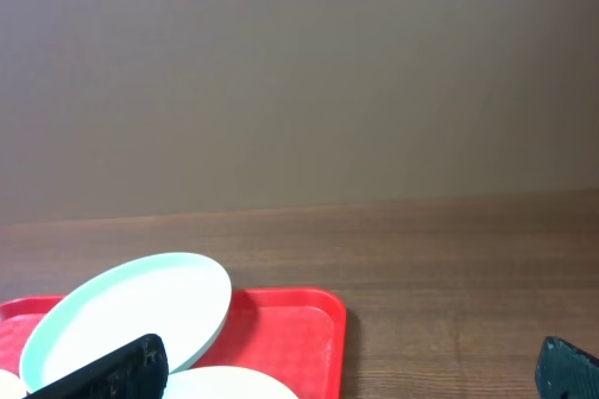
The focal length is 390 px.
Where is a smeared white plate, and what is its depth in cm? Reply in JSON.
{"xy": [161, 296], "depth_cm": 41.5}
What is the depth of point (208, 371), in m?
0.298
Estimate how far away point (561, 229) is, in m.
0.501
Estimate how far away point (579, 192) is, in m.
0.597
